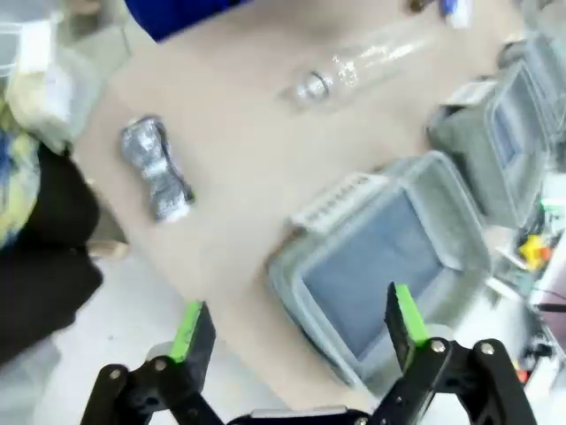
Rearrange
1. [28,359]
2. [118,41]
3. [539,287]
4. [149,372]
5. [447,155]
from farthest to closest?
[539,287]
[447,155]
[118,41]
[28,359]
[149,372]

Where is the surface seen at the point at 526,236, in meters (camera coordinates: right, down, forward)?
(0.713, 0.056, 0.755)

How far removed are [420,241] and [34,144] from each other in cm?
52.4

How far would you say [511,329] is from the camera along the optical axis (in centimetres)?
74.7

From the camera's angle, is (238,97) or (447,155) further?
(447,155)

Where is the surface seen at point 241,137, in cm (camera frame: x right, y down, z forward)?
(-5.1, -9.7, 38.0)

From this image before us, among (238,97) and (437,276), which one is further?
(437,276)

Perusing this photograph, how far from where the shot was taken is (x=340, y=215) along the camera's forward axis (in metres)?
0.34

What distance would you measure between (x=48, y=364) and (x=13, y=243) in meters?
0.17

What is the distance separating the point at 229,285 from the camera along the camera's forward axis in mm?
368

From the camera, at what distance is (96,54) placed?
32.3 centimetres

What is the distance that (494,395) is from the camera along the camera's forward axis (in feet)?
0.22

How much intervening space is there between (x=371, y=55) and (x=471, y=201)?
0.28 meters

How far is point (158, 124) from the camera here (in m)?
0.31

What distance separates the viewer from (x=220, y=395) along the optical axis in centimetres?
117.2

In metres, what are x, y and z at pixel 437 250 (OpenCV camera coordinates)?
(0.243, 0.051, 0.468)

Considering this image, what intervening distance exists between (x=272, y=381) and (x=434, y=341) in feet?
1.10

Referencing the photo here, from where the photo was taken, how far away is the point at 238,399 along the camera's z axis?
3.916 ft

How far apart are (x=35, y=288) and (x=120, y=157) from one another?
0.18m

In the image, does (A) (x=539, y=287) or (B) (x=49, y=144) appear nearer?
(B) (x=49, y=144)

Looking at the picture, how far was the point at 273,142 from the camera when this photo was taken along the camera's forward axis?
39.3 cm

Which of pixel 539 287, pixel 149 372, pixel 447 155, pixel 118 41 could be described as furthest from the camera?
pixel 539 287

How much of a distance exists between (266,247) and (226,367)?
1009 mm
